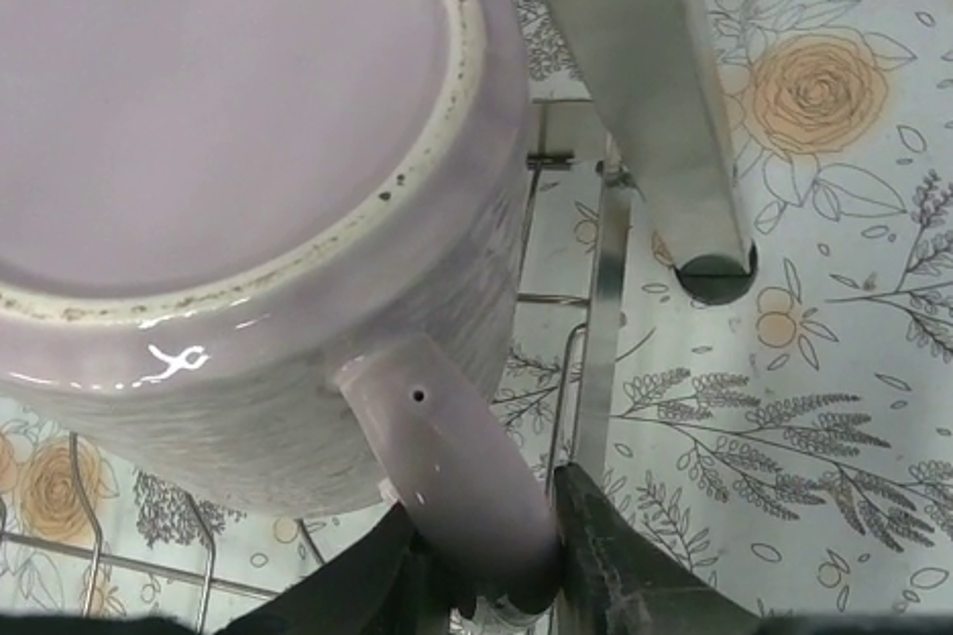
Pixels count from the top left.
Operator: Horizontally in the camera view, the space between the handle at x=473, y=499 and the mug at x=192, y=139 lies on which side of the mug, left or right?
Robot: right
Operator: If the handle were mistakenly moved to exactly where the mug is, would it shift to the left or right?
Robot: left
